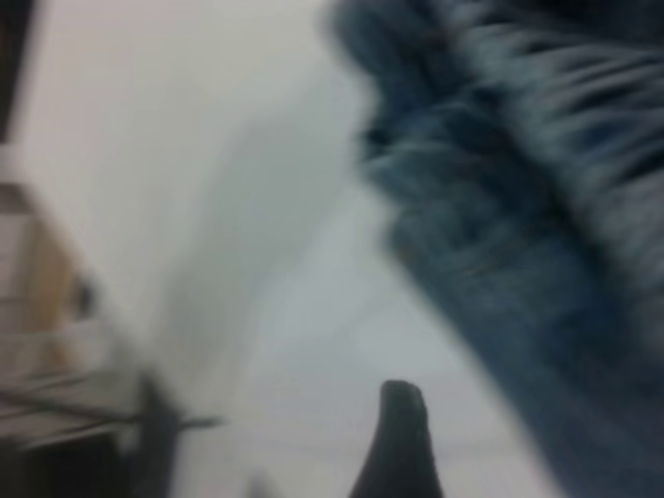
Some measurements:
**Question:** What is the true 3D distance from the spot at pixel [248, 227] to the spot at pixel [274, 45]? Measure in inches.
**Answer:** About 3.9 in

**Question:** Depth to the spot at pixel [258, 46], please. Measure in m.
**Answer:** About 0.346 m

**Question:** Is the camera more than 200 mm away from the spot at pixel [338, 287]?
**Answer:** Yes

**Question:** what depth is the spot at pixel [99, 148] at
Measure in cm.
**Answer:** About 48.9 cm

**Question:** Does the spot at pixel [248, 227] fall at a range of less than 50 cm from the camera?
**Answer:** Yes

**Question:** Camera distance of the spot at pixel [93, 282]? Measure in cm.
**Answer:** About 48.8 cm

